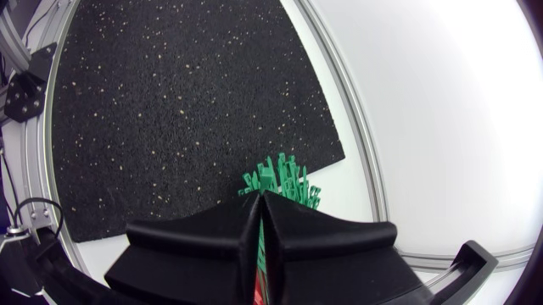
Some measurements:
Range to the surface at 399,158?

416 millimetres

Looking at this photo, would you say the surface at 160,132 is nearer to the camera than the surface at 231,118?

yes

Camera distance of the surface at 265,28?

414 millimetres

